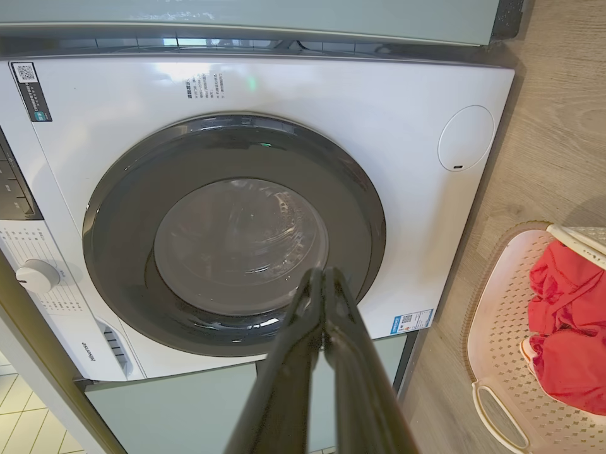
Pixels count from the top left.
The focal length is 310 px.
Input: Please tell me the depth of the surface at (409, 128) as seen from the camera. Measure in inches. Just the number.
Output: 19.6
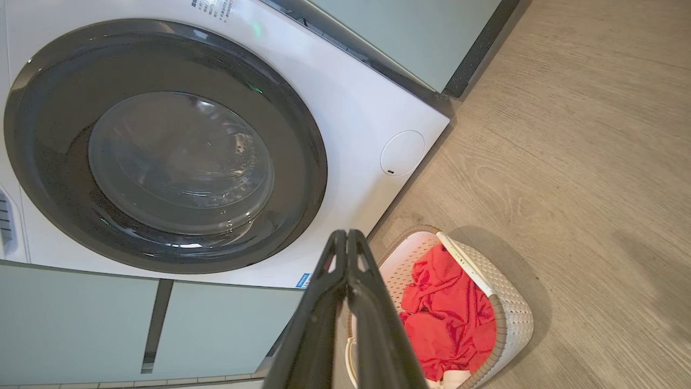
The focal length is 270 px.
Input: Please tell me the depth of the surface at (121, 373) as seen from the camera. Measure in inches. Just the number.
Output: 31.6
